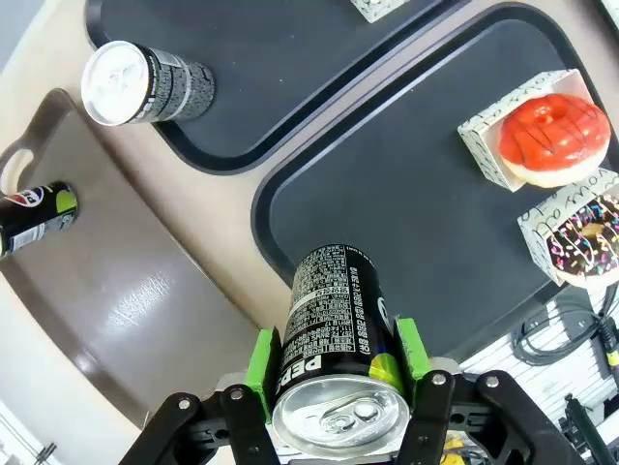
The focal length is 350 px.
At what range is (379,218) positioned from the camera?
30.0cm

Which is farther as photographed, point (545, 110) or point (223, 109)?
point (223, 109)

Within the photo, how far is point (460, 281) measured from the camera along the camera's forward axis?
316mm

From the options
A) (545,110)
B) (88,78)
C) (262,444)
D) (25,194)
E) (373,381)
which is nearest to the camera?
(262,444)

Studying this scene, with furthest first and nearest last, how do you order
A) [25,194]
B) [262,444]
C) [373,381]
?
1. [25,194]
2. [373,381]
3. [262,444]

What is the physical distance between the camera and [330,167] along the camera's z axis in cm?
28.7

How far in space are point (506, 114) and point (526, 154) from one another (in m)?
0.041

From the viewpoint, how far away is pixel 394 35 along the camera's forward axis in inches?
9.49

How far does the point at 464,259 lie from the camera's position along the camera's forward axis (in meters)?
0.308

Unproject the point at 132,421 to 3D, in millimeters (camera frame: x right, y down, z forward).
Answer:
(-265, 245, 411)

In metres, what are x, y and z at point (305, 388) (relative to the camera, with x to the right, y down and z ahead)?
(-0.004, 0.043, 0.104)

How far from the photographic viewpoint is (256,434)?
0.081 meters

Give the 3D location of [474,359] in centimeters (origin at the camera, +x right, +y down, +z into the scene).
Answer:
(26.3, 18.2, 52.3)

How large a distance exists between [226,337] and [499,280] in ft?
0.948

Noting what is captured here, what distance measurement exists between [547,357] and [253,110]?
608mm

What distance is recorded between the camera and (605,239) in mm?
208

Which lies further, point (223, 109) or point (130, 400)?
point (130, 400)

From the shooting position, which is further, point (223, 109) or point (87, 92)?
point (223, 109)

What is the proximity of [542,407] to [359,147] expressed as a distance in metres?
0.661

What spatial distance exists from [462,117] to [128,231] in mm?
335

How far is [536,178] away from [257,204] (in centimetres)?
22.4

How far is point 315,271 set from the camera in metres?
0.166

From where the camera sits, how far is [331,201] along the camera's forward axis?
0.298m
